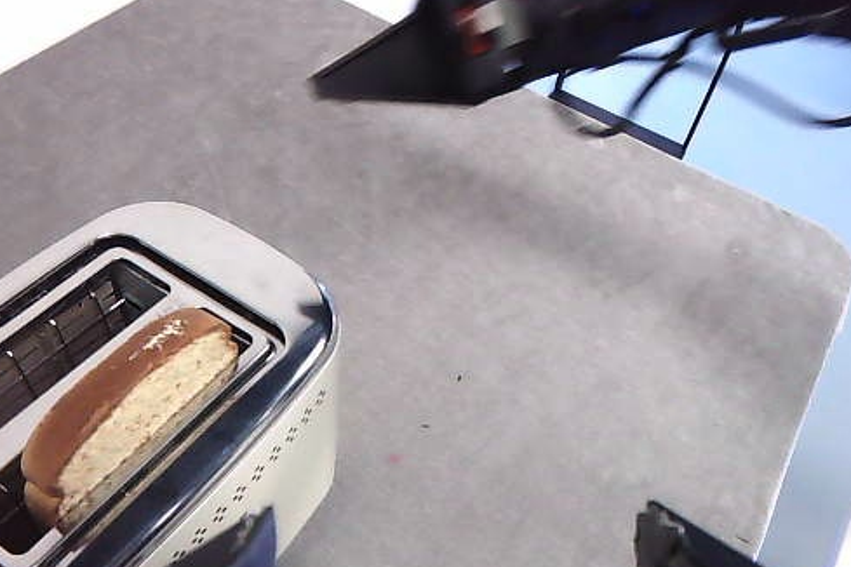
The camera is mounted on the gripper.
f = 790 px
The distance separating the bread from the fingertips is 22.5 cm.
